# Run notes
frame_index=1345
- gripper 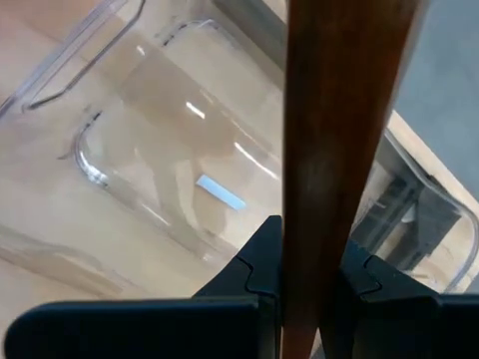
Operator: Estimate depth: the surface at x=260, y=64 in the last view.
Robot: 9.9 inches
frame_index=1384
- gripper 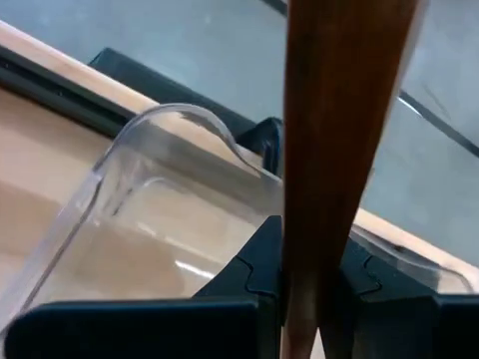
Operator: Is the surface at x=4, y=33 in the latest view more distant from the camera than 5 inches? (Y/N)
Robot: Y
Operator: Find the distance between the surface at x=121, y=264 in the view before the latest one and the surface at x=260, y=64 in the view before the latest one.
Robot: 7.5 inches
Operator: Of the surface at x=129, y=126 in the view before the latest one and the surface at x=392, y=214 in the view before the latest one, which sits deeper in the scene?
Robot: the surface at x=392, y=214 in the view before the latest one
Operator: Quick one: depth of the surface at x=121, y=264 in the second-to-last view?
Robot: 10.3 inches
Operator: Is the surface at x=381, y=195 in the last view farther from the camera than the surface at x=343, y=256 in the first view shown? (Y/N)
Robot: Y
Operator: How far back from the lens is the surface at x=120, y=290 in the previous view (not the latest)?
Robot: 10.5 inches
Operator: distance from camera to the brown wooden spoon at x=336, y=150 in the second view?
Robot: 2.0 inches
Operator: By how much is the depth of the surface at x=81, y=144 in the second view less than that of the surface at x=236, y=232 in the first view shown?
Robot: 1.7 inches
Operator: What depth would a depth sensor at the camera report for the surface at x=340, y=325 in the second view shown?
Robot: 2.9 inches
